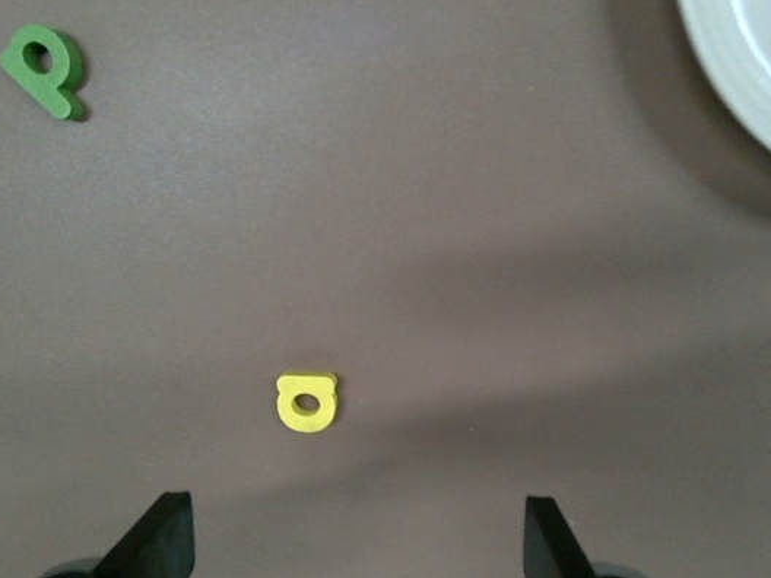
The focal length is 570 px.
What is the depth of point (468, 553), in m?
0.253
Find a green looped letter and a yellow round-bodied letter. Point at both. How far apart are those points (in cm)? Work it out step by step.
Green looped letter: at (44, 69), depth ≈ 21.9 cm
Yellow round-bodied letter: at (305, 400), depth ≈ 24.2 cm
Difference across the image ≈ 16.6 cm
Depth difference = 24.2 - 21.9 = 2.3 cm
Distance = √(difference across the image² + depth difference²) = √(16.6² + 2.3²) = 16.8 cm
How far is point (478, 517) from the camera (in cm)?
24.9
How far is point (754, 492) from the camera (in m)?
0.239
